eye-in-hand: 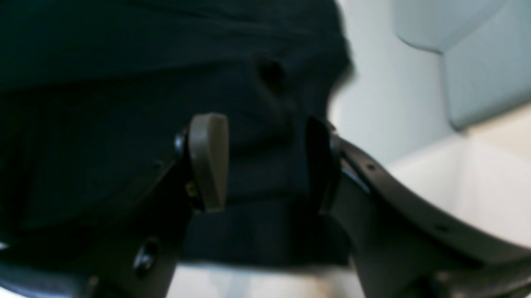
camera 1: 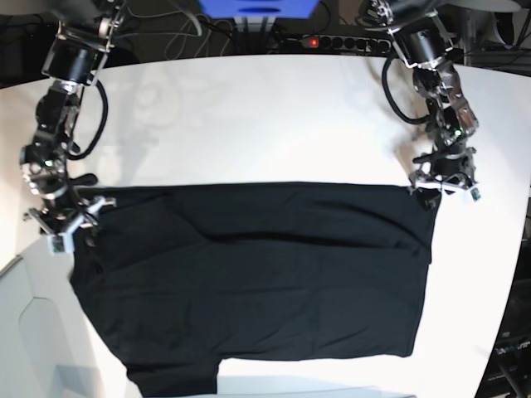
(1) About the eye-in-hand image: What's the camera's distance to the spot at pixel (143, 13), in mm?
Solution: About 211 mm
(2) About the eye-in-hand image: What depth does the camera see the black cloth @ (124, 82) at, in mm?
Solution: About 189 mm
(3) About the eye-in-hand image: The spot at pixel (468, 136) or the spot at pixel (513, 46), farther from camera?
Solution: The spot at pixel (468, 136)
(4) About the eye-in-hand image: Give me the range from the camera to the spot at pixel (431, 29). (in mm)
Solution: About 280 mm
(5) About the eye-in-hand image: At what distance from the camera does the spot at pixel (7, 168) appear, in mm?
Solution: About 154 mm
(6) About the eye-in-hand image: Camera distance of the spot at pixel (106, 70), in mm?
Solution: About 189 mm
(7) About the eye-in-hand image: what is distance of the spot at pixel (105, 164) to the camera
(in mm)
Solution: About 168 mm
